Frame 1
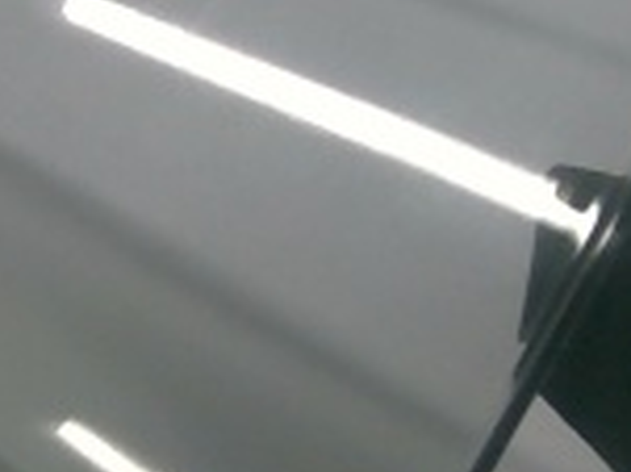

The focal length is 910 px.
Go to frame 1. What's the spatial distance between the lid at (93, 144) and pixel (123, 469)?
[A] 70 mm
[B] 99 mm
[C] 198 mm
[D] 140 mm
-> [A]
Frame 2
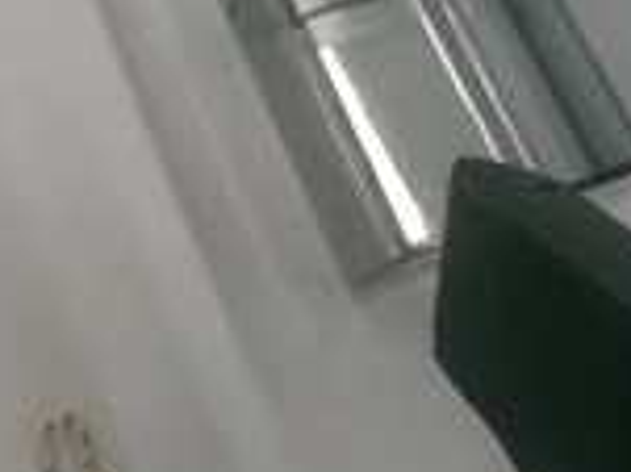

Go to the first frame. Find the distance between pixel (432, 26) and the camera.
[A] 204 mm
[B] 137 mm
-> [A]
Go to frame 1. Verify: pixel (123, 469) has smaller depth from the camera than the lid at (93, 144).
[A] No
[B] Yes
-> [B]
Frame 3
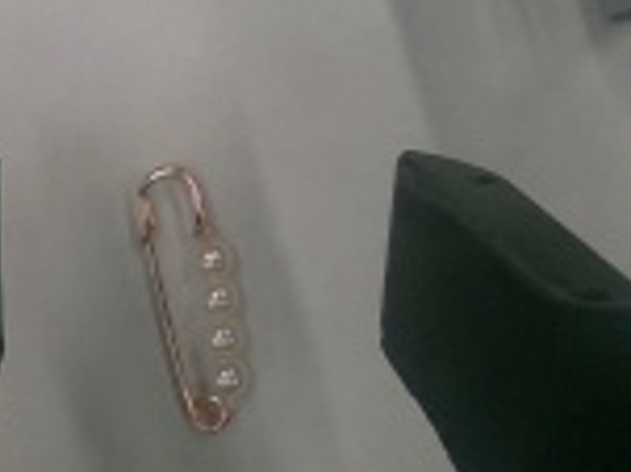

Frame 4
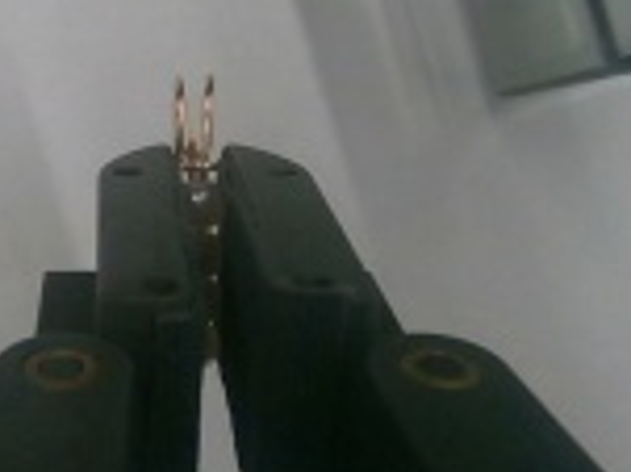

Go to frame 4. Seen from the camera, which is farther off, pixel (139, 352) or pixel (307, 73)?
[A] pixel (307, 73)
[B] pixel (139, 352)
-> [A]
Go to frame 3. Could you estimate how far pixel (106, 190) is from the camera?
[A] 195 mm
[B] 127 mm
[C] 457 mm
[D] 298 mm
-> [B]
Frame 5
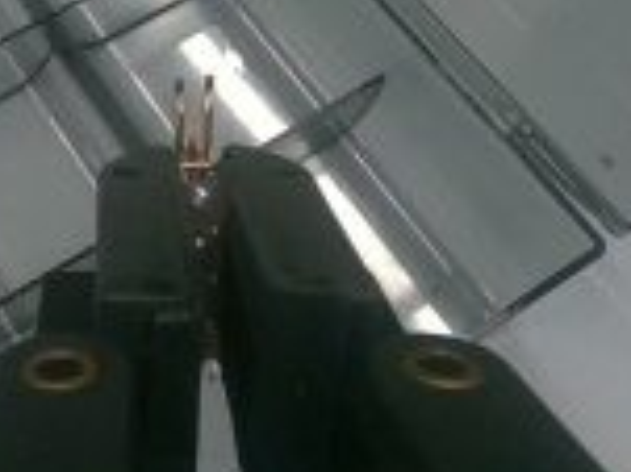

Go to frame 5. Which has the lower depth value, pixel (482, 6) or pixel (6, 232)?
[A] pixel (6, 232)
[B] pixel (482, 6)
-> [A]
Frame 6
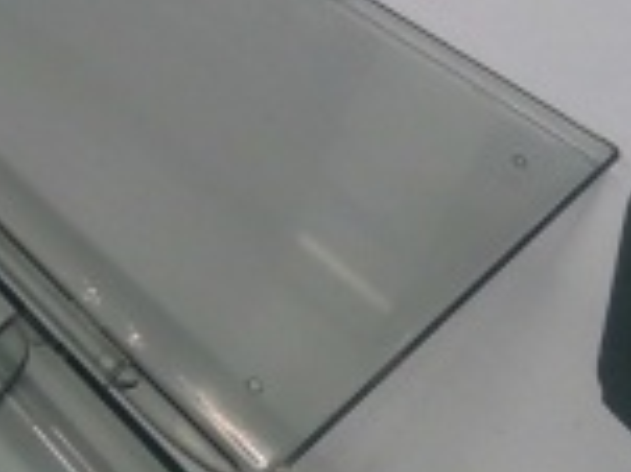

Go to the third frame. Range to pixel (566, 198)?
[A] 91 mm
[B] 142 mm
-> [B]
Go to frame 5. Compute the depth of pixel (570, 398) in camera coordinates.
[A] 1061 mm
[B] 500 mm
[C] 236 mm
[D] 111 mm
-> [C]
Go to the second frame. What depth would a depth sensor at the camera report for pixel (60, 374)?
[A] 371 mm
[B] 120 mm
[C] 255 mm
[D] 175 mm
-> [D]
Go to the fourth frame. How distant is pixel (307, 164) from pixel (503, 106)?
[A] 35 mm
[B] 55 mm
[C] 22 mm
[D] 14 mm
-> [A]
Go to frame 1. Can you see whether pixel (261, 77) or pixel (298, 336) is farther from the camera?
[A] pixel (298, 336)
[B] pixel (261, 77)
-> [B]
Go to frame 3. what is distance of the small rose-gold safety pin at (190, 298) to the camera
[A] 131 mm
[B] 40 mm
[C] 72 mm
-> [A]
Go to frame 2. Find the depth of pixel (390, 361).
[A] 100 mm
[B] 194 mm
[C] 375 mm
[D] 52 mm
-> [B]
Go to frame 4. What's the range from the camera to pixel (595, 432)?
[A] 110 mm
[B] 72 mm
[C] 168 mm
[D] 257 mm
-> [C]
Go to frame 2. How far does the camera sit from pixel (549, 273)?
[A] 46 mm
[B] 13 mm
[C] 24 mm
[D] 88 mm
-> [D]
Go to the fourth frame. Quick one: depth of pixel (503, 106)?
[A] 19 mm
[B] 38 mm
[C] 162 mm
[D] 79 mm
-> [C]
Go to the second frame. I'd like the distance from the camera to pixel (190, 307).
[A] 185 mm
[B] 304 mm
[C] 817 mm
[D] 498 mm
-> [A]
